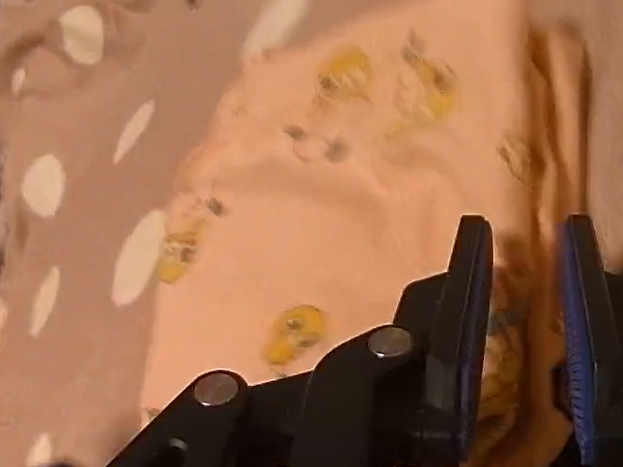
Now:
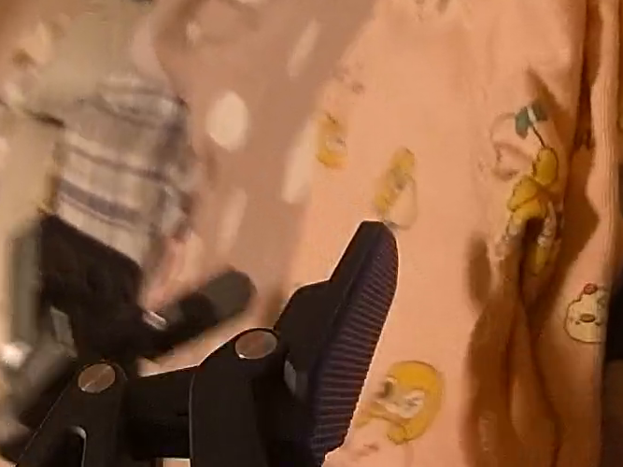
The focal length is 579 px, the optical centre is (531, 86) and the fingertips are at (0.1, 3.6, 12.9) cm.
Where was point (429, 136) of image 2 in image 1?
[342, 301]
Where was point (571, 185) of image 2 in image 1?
[524, 390]
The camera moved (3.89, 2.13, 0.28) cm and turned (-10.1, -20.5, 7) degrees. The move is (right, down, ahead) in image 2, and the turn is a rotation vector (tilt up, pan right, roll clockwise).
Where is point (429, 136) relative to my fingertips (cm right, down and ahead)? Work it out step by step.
Same point in image 1: (342, 301)
Lens distortion: too large to triangulate
Depth by eye ≈ 16.5 cm
Right of the camera = (x - centre x) · depth / focal length = (429 - 531) · 16.5 / 579 = -2.9 cm
Down from the camera = (y - centre y) · depth / focal length = (136 - 86) · 16.5 / 579 = 1.4 cm
From the fingertips = (right, down, depth) - fingertips = (-2.9, 1.4, 16.5) - (0.1, 3.6, 12.9) = (-3.0, -2.2, 3.6) cm
If I closed now, would that point be between the fingertips? no
